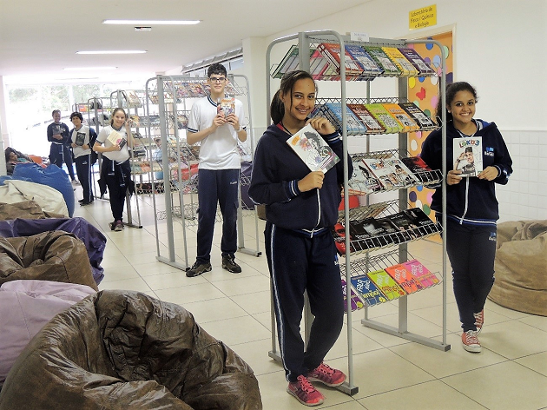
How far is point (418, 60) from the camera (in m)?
3.141
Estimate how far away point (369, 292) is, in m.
3.008
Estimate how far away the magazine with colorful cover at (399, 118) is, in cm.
306.2
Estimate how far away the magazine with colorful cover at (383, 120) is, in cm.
297.9
